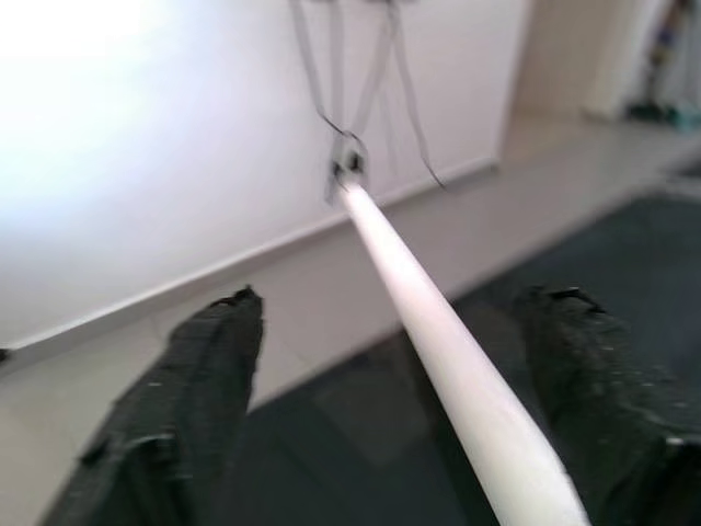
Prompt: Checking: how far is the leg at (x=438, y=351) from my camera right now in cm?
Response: That's 22.6 cm.

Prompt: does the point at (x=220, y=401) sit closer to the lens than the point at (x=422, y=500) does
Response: yes

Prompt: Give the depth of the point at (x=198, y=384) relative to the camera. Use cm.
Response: Somewhere near 6.9 cm.

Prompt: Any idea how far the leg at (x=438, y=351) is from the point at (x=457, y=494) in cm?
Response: It's about 6.5 cm.

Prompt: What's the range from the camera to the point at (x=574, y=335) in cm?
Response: It's 7.9 cm away.

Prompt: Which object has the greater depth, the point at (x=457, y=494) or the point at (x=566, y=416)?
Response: The point at (x=457, y=494) is deeper.

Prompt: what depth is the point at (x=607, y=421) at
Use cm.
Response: Somewhere near 6.7 cm.

